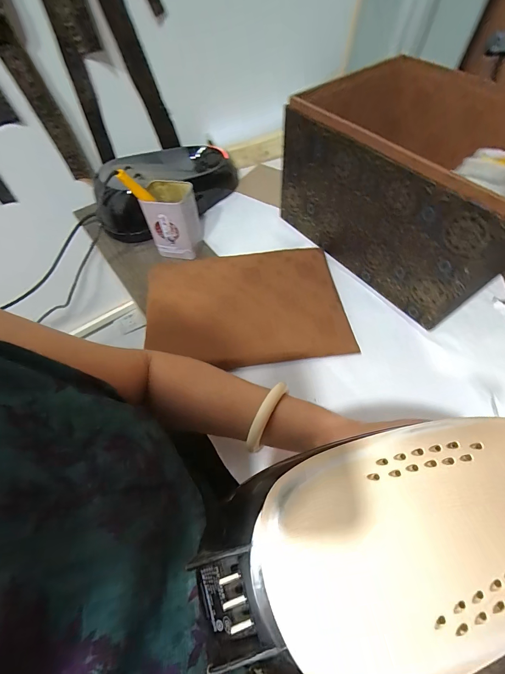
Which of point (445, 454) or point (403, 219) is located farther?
point (403, 219)

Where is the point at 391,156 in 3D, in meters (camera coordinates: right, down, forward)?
(0.167, -0.218, 0.377)

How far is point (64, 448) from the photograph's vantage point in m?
0.192

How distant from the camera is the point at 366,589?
16.0cm

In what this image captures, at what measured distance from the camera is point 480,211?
1.076 ft

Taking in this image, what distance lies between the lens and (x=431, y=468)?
17.7 centimetres

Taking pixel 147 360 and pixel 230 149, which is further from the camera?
pixel 230 149

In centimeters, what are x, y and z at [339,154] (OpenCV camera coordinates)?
(12.0, -25.1, 43.1)

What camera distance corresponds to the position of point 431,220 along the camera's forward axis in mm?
370

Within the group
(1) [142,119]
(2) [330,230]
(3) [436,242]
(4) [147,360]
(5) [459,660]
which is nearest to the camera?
(5) [459,660]

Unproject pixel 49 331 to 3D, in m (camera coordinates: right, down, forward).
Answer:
(-0.181, -0.005, 0.279)

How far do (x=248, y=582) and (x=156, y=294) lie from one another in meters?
0.418

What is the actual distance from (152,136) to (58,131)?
0.573 ft

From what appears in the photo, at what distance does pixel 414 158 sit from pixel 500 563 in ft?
1.242

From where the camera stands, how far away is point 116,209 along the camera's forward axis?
0.542 meters

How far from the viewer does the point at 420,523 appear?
16.7 cm

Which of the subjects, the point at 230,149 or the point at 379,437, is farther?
the point at 230,149

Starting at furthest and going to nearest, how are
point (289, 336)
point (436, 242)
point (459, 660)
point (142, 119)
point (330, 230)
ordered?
point (142, 119)
point (330, 230)
point (289, 336)
point (436, 242)
point (459, 660)

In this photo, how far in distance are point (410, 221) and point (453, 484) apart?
13.30 inches

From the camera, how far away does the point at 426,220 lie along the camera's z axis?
1.228 feet

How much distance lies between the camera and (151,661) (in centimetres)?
17.8

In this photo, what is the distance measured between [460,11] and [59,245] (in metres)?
0.926

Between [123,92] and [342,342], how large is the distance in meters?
0.539
